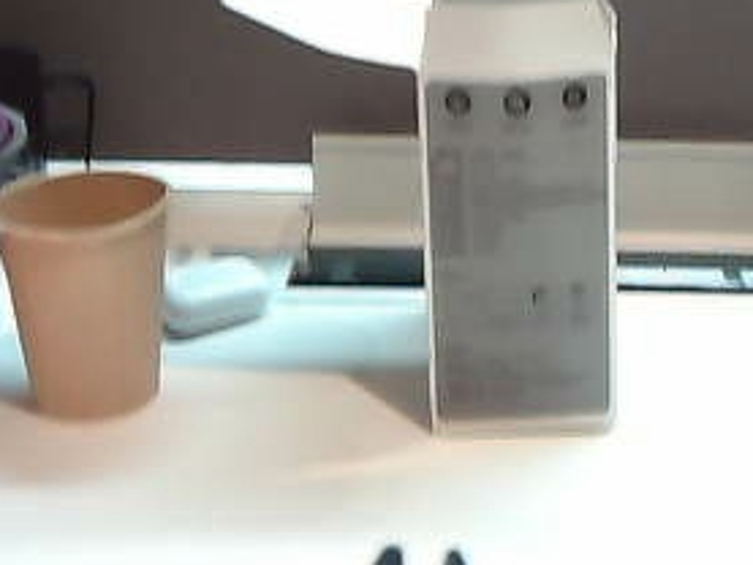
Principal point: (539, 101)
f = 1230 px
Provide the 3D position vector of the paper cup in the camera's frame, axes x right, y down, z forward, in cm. (-18.8, 7.6, 50.9)
